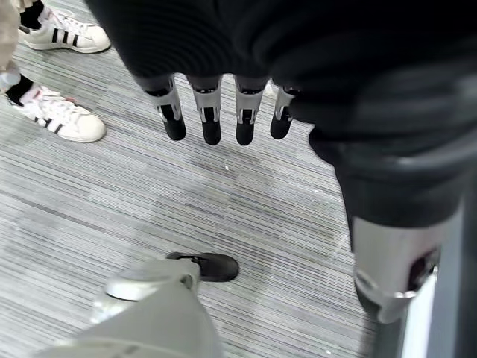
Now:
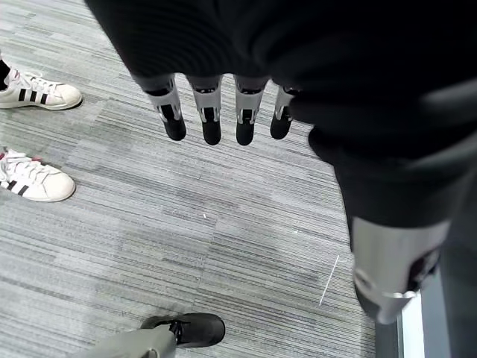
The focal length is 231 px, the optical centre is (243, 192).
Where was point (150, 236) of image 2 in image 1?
[175, 182]
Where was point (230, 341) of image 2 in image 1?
[243, 281]
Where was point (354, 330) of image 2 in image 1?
hidden
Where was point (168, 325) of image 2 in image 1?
[189, 259]
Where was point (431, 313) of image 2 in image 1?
[444, 274]
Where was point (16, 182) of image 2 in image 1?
[51, 120]
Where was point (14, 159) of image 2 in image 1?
[49, 98]
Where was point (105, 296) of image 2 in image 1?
[133, 231]
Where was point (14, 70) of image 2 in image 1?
[47, 8]
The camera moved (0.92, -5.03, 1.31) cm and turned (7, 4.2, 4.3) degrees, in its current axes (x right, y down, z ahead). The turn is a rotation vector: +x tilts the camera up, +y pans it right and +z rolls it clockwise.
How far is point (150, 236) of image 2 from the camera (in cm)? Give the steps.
Same point in image 1: (175, 182)
Lens distortion: small
Corrected for the turn = (175, 182) rotated by (-7, -4.2, -4.3) degrees = (156, 216)
Shift in y = 216 − 236 = -20 px
Pixels from centre = 216 − 192 = 24 px
Depth = (focal length × move down − pixels from centre × move ahead) ÷ shift = (231 × (-5.03) − 24 × 1.31) ÷ (-20) = (-1161.93 − 31.44) ÷ (-20) = -1193.37 ÷ (-20) = 59.7 cm
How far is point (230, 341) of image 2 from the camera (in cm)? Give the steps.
Same point in image 1: (243, 281)
Lens distortion: small
Corrected for the turn = (243, 281) rotated by (-7, -4.2, -4.3) degrees = (234, 316)
Shift in y = 316 − 341 = -25 px
Pixels from centre = 316 − 192 = 124 px
Depth = (focal length × move down − pixels from centre × move ahead) ÷ shift = (231 × (-5.03) − 124 × 1.31) ÷ (-25) = (-1161.93 − 162.44) ÷ (-25) = -1324.37 ÷ (-25) = 53.0 cm
